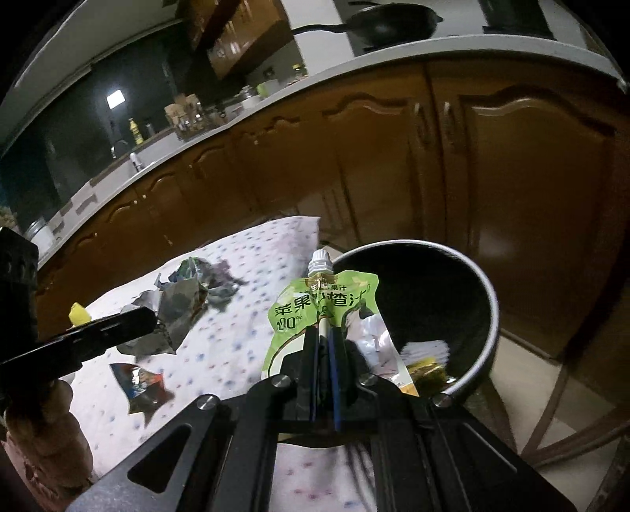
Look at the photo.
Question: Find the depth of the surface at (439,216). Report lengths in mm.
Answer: About 568 millimetres.

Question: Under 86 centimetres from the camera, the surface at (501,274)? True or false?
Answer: True.

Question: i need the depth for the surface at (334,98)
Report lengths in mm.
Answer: About 571 millimetres.

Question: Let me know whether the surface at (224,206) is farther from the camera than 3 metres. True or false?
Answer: False.

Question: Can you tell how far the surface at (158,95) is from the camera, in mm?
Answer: About 1321 millimetres.

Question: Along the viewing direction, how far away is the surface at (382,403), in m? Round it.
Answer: About 0.07 metres.

